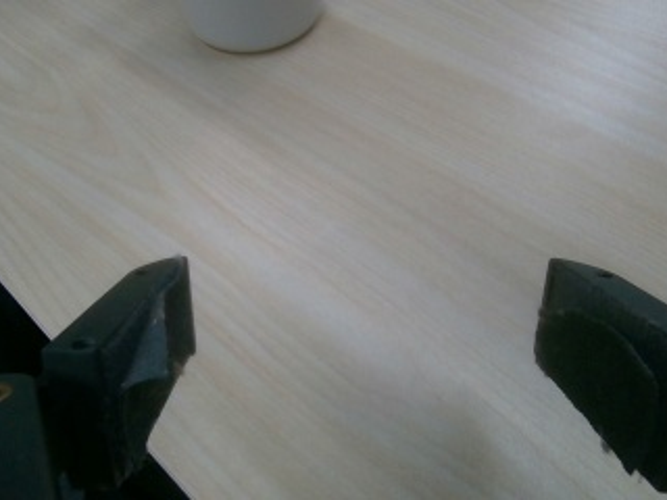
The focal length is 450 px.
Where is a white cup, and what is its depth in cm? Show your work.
Pixel: (238, 26)
Edge pixels: (192, 26), (311, 26)
Span in the image = 311 - 192 = 119 px
Real span ≈ 5.7 cm
Distance from the camera = focal length · real span / span in the image = 450 · 5.7 / 119 = 21.6 cm
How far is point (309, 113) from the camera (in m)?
0.195
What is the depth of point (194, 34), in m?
0.230
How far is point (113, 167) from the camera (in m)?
0.188
